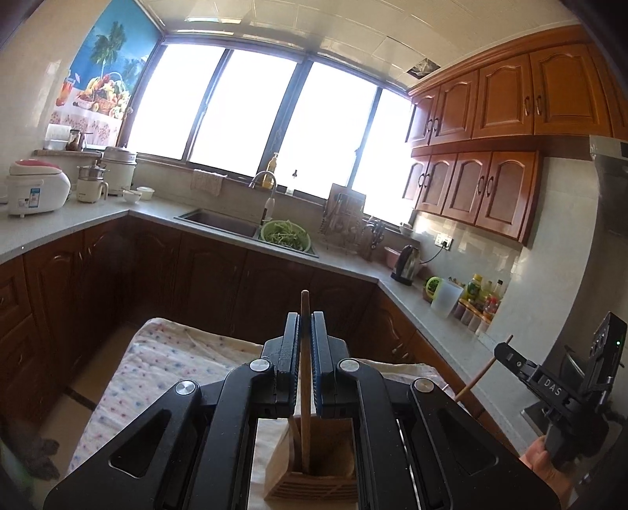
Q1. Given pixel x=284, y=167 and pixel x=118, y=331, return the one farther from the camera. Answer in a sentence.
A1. Pixel x=284, y=167 sits farther back.

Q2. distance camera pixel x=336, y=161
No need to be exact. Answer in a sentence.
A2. I'd estimate 179 cm.

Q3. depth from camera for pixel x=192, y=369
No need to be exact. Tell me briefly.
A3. About 39 cm.

